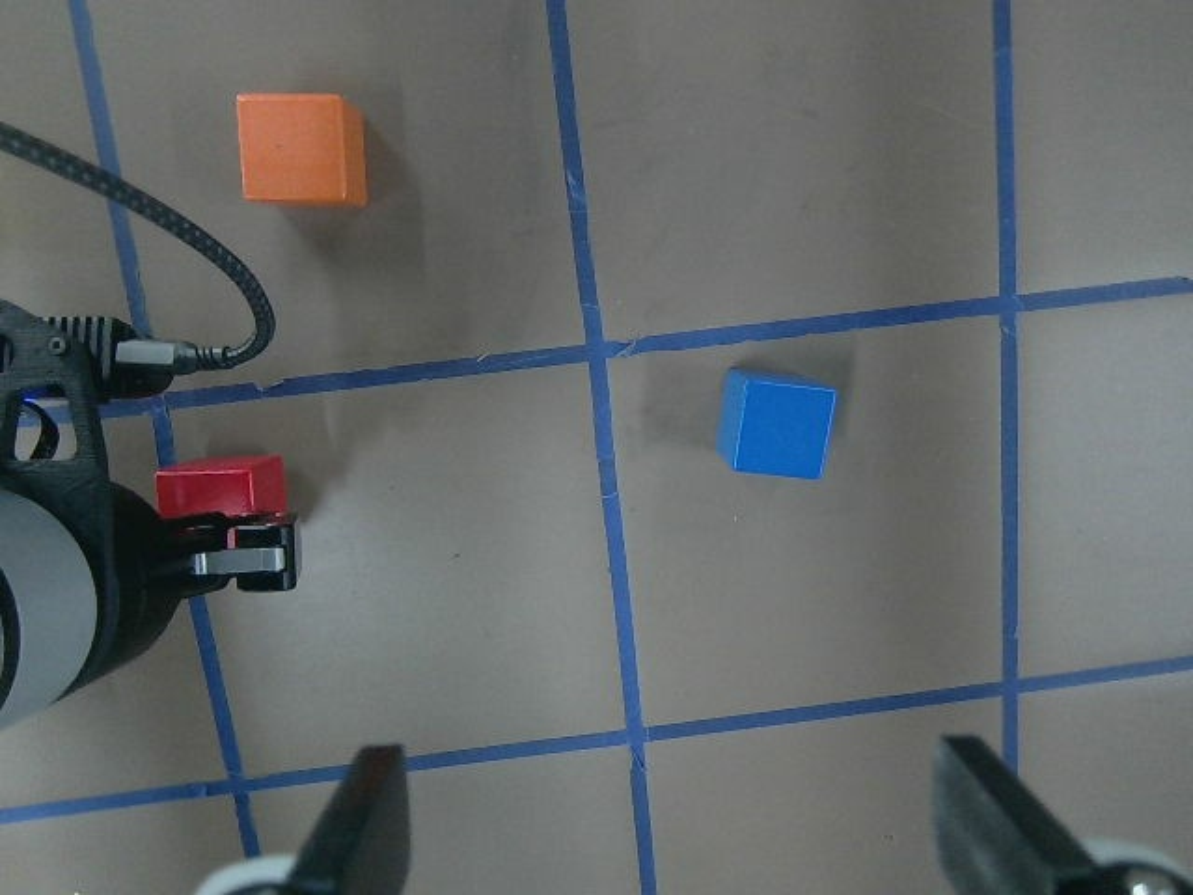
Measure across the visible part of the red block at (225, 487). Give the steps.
Real span: about 6.4 cm
Edges: (157, 491), (283, 484)
Apparent span = sqrt((283 - 157)^2 + (491 - 484)^2) = 126 px
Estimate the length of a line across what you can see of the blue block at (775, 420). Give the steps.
Real span: about 5.3 cm
Edges: (768, 475), (782, 375)
Apparent span = sqrt((782 - 768)^2 + (475 - 375)^2) = 101 px
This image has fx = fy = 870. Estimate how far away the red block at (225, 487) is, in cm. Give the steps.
Distance = focal length * real span / apparent span = 870 * 6.4 / 126 = 44.2 cm
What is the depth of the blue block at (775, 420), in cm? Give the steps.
Distance = focal length * real span / apparent span = 870 * 5.3 / 101 = 45.7 cm
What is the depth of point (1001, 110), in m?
0.478
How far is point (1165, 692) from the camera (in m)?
0.556
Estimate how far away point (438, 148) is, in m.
0.467
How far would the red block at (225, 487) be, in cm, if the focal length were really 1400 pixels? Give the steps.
Distance = focal length * real span / apparent span = 1400 * 6.4 / 126 = 71.1 cm
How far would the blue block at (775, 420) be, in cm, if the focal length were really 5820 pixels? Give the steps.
Distance = focal length * real span / apparent span = 5820 * 5.3 / 101 = 305.4 cm
